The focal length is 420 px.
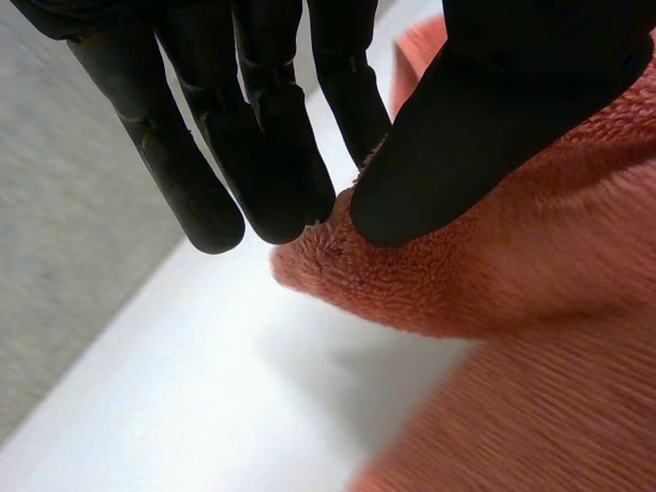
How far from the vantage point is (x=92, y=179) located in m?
0.55

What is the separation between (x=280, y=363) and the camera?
0.27 meters

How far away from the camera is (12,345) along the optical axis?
51.5cm

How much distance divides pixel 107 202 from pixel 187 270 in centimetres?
16.0

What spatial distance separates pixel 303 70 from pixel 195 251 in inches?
14.27

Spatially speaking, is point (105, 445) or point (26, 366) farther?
point (26, 366)

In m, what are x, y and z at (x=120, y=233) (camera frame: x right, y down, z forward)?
(-0.283, -0.017, 0.571)

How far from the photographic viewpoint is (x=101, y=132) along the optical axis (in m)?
0.55

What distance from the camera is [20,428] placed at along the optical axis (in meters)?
0.52

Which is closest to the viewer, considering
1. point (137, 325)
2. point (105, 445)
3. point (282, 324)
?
point (282, 324)

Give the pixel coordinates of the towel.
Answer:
(497, 308)

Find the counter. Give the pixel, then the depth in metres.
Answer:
(188, 406), 0.308 metres

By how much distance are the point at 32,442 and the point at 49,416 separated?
0.03 m

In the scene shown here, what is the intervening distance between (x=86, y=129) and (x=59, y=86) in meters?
0.06

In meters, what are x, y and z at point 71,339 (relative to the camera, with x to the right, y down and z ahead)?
(-0.339, 0.123, 0.549)

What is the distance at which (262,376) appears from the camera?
0.28 meters

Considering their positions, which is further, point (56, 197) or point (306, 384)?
point (56, 197)

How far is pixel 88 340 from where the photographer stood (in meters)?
0.56

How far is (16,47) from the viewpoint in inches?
19.34
